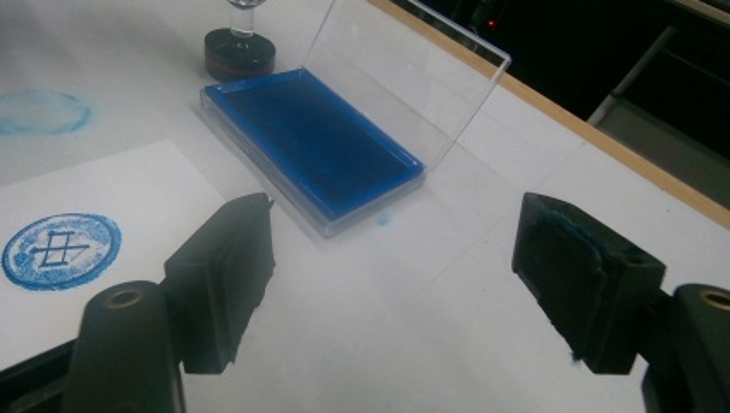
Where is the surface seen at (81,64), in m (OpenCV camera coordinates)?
(-0.193, -0.098, 0.254)

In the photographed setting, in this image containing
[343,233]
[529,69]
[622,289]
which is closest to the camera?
[622,289]

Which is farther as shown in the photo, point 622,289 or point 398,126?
point 398,126

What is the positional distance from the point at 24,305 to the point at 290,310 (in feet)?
0.339

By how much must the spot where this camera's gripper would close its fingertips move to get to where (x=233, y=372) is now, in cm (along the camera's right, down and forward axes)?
(-6.1, 5.8, 3.7)

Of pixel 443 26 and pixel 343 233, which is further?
pixel 443 26

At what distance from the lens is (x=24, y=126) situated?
0.206m

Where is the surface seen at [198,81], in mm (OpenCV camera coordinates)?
(-122, -94, 277)

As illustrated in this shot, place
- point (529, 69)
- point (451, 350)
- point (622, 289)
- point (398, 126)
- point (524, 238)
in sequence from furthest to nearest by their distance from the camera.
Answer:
point (529, 69), point (398, 126), point (451, 350), point (524, 238), point (622, 289)

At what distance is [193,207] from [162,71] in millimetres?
138

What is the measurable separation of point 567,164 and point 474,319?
0.210 meters

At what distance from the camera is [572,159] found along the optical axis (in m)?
0.344

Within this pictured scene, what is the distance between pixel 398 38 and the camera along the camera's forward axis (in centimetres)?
25.2

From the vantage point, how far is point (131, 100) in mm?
244

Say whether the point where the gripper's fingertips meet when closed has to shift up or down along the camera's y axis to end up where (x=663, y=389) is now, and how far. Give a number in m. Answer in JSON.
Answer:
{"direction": "down", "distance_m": 0.023}

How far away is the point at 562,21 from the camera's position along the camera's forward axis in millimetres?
1530

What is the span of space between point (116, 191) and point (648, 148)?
5.882 feet

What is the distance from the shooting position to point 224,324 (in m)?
0.073

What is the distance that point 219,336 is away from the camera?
0.234 ft

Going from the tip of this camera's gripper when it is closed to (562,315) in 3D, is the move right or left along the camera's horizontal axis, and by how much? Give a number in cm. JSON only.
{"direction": "right", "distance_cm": 3.6}

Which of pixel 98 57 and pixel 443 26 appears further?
pixel 98 57

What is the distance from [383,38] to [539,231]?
0.685 feet

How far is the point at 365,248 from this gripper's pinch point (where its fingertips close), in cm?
9.9

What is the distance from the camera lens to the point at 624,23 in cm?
135.6

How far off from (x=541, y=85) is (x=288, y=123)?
1.725 m

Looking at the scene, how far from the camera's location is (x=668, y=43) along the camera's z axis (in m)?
1.284

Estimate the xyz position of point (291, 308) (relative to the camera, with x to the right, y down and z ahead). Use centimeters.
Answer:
(-3.3, 4.7, 17.4)
